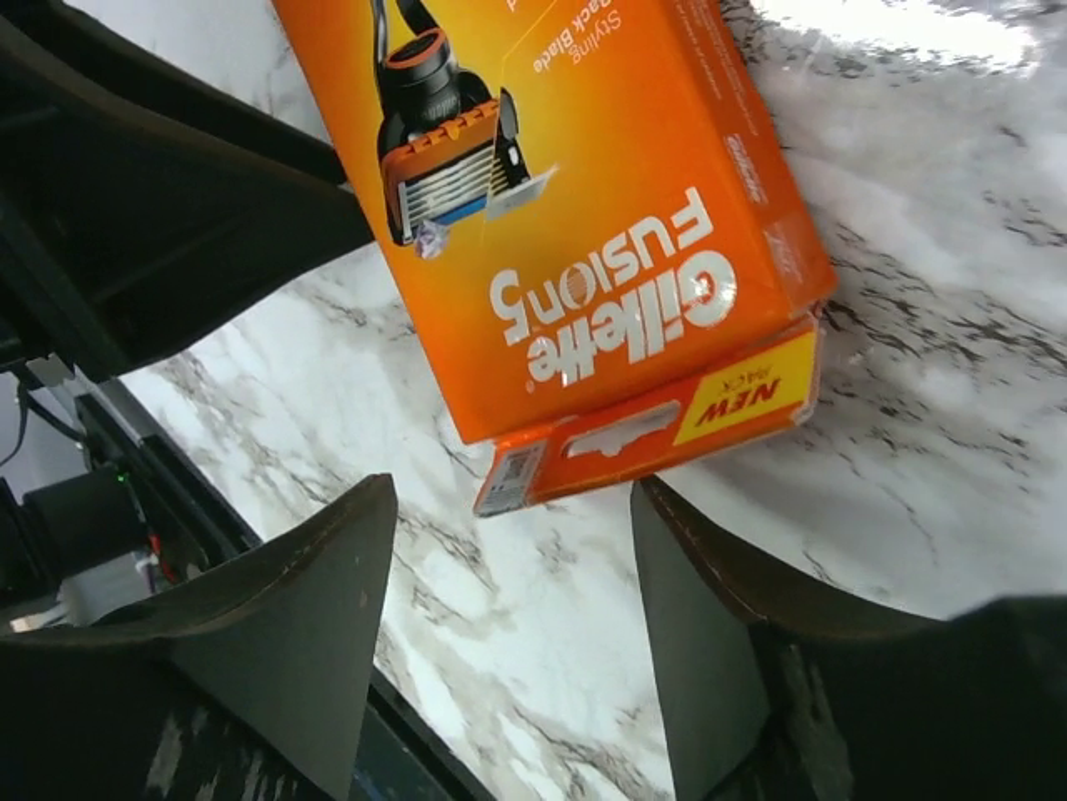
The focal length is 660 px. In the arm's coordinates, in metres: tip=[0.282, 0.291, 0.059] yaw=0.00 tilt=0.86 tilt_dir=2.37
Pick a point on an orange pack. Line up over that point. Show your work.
Orange pack: at (569, 171)
Where the gripper would land: (529, 481)
Offset right in the picture ≈ 0.003 m
Offset up in the picture ≈ 0.068 m
Picture right, in the arm's axes = (cos(yaw), sin(yaw)) = (cos(0.00), sin(0.00)) = (1.000, 0.000)
Picture up, in the arm's axes = (-sin(yaw), cos(yaw)) = (0.000, 1.000)
Move = offset right × picture right + offset up × picture up = 0.003 × (1.000, 0.000) + 0.068 × (0.000, 1.000) = (0.003, 0.068) m
Target = tip + move = (0.282, 0.291) + (0.003, 0.068) = (0.285, 0.359) m
Distance to move = √(0.003² + 0.068²) = 0.068 m
Lined up before moving (within 0.02 m)? 0.068 ≥ 0.02, so no
